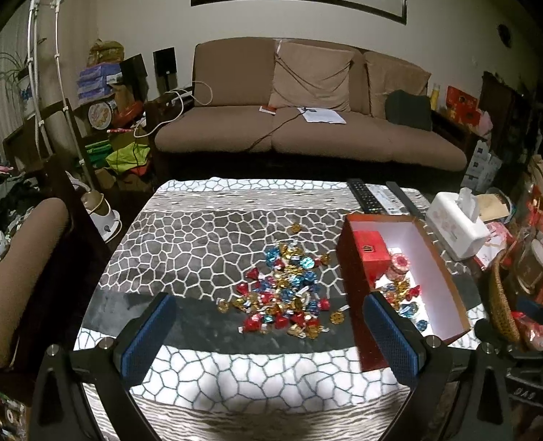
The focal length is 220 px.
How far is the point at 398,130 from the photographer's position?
111.6 cm

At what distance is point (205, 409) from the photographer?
0.709 ft

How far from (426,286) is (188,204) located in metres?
0.57

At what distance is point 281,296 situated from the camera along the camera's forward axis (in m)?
0.34

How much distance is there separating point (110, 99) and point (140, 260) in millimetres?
1495

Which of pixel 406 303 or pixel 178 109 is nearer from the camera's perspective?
pixel 406 303

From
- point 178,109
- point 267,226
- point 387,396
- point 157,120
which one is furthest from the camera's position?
point 178,109

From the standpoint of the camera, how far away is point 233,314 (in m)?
0.34

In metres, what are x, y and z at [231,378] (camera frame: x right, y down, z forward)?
(-0.057, 0.222, 0.256)

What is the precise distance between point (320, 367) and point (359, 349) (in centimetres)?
6.5

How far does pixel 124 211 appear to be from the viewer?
1.18 meters

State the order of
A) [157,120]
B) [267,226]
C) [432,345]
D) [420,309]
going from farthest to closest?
[157,120], [267,226], [420,309], [432,345]

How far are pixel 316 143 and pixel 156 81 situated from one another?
4.751 ft

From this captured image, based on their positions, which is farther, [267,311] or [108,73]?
[108,73]

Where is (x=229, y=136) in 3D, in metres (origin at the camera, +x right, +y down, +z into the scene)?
(-0.198, -0.403, 1.007)

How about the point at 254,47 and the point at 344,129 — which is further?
the point at 254,47

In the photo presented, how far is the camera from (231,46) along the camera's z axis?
45.90 inches

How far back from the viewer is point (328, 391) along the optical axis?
0.24 metres

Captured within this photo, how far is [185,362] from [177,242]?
25.7 centimetres

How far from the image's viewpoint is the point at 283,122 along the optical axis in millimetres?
1039

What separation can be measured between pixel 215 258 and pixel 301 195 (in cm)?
28.2

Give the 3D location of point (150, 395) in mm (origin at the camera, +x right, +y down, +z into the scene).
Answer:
(-179, 254, 217)

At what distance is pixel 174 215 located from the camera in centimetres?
51.7
